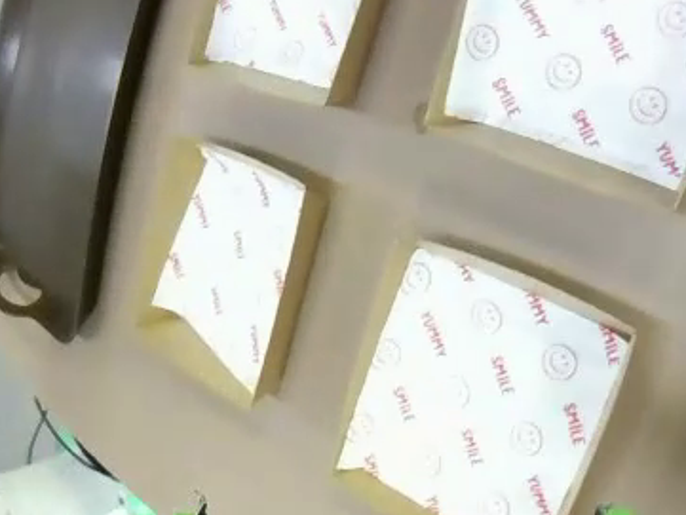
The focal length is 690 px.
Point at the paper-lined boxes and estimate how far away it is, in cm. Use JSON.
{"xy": [491, 407], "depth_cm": 34.9}
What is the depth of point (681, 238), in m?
0.288
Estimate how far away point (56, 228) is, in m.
0.577
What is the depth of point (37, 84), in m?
0.587
